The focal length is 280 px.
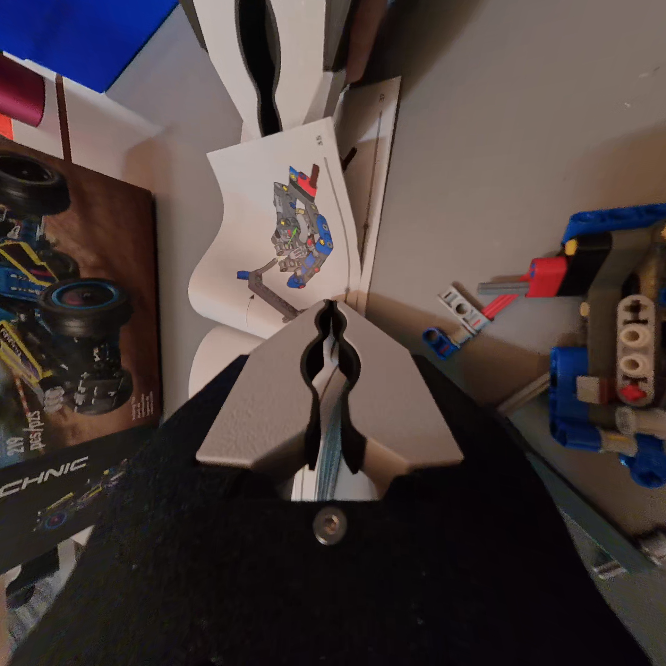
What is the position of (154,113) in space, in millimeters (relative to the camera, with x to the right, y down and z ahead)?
(-145, -179, 227)

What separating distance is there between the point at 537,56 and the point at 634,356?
0.115 metres

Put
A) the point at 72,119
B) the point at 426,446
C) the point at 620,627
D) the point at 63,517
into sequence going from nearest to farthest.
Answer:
the point at 620,627 → the point at 426,446 → the point at 63,517 → the point at 72,119

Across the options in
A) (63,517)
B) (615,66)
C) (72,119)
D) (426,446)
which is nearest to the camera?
(426,446)

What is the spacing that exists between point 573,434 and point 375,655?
0.275 feet

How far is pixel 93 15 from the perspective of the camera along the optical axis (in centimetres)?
20.1

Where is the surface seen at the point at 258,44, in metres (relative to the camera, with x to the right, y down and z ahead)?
(-0.030, -0.117, 0.113)

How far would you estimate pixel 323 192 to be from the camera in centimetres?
13.4

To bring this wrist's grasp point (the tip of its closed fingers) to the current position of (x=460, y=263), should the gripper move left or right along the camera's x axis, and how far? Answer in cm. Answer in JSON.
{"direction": "right", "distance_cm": 5.6}

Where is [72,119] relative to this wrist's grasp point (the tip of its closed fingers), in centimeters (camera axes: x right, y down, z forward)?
(-28.1, -21.6, 14.9)

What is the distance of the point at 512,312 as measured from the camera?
4.49 inches

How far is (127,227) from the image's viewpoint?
0.213m

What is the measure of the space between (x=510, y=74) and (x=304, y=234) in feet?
0.352

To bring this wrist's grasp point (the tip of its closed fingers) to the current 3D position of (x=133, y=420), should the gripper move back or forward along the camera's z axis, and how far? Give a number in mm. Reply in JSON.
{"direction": "forward", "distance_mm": 69}

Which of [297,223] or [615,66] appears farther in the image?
[297,223]

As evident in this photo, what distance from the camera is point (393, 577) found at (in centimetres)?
4.4

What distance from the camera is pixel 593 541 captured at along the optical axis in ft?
0.344

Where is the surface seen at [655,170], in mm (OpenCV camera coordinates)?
(106, -54, 92)

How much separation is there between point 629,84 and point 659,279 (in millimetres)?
75

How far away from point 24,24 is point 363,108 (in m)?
0.263

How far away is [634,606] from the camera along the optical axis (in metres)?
0.100

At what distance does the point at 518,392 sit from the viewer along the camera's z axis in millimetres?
111

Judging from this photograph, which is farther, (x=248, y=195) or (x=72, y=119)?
(x=72, y=119)

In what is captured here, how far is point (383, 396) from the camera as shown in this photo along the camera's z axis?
8.1 centimetres

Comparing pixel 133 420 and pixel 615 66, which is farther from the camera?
pixel 133 420

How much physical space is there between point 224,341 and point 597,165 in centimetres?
19.5

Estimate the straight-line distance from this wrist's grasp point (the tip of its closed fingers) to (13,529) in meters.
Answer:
0.236
